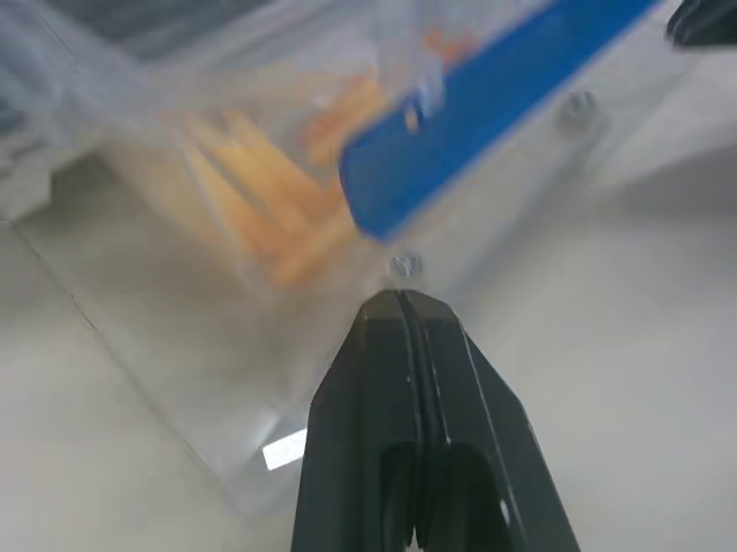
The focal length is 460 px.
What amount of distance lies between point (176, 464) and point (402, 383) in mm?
90

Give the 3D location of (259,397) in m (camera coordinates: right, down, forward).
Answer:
(-0.032, 0.035, 0.132)

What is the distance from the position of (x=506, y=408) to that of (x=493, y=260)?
0.10m

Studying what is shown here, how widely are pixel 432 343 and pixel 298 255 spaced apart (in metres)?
0.08

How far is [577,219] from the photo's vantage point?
6.60 inches

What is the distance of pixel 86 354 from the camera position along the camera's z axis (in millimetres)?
143

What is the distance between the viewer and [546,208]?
0.558ft

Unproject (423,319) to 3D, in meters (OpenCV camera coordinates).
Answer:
(0.009, 0.007, 0.075)

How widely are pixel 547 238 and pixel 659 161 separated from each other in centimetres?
6.7

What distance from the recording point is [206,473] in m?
0.12

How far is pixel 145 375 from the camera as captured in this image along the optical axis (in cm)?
13.8

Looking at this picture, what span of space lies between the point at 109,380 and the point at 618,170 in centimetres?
19.9

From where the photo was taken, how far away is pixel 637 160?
183 mm

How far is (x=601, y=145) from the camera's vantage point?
188 millimetres

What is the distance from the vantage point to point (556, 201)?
0.17m

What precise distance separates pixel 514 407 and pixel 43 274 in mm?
168

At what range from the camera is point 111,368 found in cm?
14.0

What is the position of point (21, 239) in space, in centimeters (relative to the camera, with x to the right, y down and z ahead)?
(-12.9, -1.4, 16.6)
